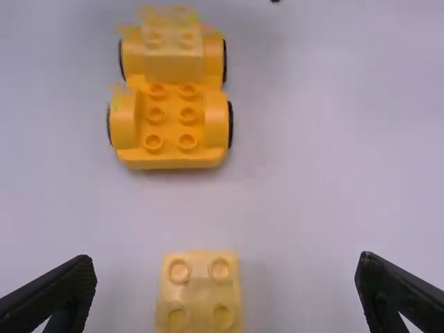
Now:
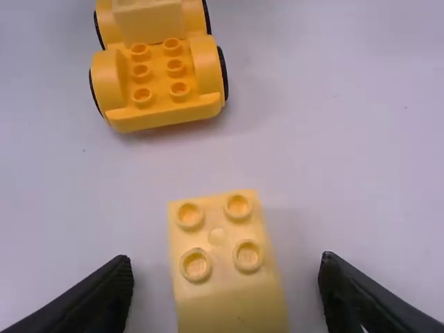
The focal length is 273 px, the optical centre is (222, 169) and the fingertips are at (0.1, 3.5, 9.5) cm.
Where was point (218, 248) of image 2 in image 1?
[198, 305]
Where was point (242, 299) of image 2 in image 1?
out of view
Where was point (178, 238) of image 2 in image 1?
[167, 291]
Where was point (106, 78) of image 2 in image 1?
[123, 119]
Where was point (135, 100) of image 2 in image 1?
[146, 145]
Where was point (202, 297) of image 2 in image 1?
out of view
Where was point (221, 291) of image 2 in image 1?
out of view
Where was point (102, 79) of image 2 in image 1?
[119, 119]
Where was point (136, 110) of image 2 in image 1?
[145, 154]
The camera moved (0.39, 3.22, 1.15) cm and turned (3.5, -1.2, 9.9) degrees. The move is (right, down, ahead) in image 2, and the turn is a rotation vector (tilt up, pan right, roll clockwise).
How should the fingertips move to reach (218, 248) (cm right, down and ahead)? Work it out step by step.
In image 1: (198, 305)
Lens distortion: small
With the camera's turn undone = (198, 305) rotated by (-3.5, 1.2, -9.9) degrees = (229, 328)
Parallax in y = 328 - 248 = 80 px
Pixels from centre = 328 - 169 = 159 px
Depth = (focal length · move down - pixels from centre · move ahead) / parallax = (273 · 3.22 - 159 · 1.15) / 80 = (879.06 - 182.85) / 80 = 696.21 / 80 = 8.7 cm
Right of the camera = (x - centre x) · depth / focal length = (218 - 222) · 8.7 / 273 = -0.1 cm
Down from the camera = (y - centre y) · depth / focal length = (248 - 169) · 8.7 / 273 = 2.5 cm
Offset = (right, down, depth) - fingertips = (-0.1, 2.5, 8.7) - (0.1, 3.5, 9.5) = (-0.2, -1.0, -0.8) cm
Between the fingers? maybe
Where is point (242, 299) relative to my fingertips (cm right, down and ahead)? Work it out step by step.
In image 1: out of view, so can't triangulate
Estimated depth ≈ 7.9 cm
Right of the camera = (x - centre x) · depth / focal length = (242 - 222) · 7.9 / 273 = 0.6 cm
Down from the camera = (y - centre y) · depth / focal length = (299 - 169) · 7.9 / 273 = 3.8 cm
Offset = (right, down, depth) - fingertips = (0.6, 3.8, 7.9) - (0.1, 3.5, 9.5) = (0.5, 0.3, -1.6) cm
Between the fingers? yes
